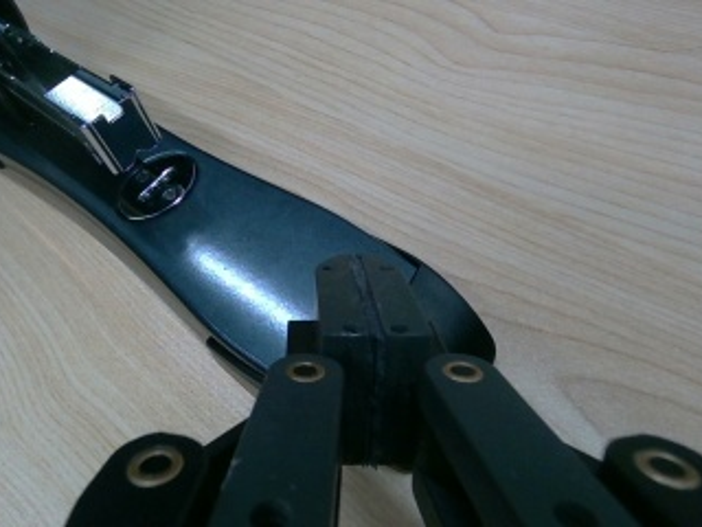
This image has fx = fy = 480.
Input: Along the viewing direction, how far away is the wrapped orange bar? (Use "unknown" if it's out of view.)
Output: unknown
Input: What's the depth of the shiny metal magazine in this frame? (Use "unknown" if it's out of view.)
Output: I'd say 13.6 centimetres.
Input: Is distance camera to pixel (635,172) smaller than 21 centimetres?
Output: yes
